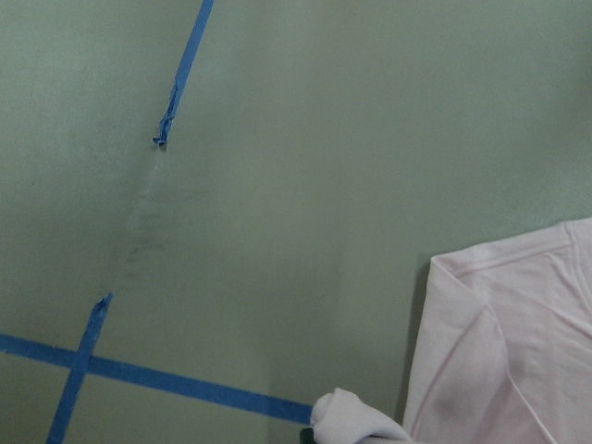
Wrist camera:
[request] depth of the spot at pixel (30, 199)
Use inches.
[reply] ~11.8 inches
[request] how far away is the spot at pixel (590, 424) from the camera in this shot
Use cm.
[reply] ~22.4 centimeters
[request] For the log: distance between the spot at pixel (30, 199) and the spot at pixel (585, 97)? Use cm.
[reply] ~39.2 centimeters
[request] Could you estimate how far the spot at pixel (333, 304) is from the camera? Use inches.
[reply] ~10.2 inches
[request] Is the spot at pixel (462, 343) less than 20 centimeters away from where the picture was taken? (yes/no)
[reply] no
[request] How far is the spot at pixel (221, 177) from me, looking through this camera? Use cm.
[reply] ~29.5 centimeters
